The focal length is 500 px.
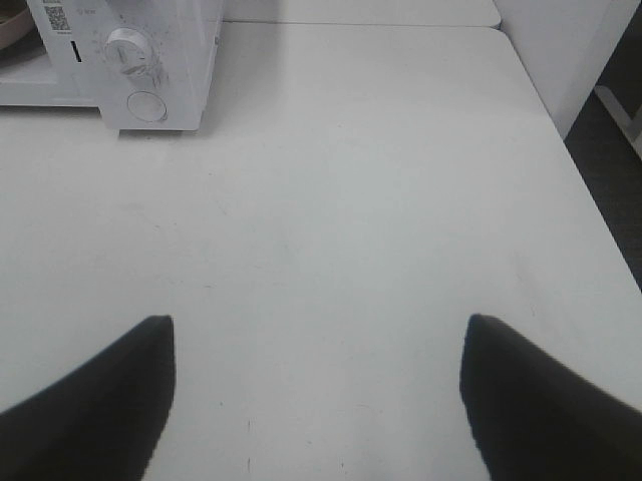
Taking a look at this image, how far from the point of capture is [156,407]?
10.6cm

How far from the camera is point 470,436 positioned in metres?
0.335

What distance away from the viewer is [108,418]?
0.276ft

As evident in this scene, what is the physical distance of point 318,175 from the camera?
1.620 feet

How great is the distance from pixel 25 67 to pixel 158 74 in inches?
6.63

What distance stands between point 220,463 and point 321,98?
0.394 m

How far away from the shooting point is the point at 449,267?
42.5 cm

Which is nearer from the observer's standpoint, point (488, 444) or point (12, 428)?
point (12, 428)

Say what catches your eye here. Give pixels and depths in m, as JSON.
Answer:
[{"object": "round button", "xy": [146, 105], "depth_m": 0.485}, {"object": "knob", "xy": [126, 51], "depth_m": 0.423}]

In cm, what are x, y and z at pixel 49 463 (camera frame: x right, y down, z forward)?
(-3.5, 3.1, 6.5)

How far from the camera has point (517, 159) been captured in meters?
0.519

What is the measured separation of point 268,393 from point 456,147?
32.0 centimetres

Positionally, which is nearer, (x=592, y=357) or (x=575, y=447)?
(x=575, y=447)

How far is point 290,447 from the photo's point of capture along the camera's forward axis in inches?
12.93

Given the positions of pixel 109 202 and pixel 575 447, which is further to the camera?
pixel 109 202

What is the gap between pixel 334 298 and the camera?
402 mm

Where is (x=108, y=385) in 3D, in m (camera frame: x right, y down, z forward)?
(-0.035, 0.028, 0.085)

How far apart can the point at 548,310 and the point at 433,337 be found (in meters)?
0.099
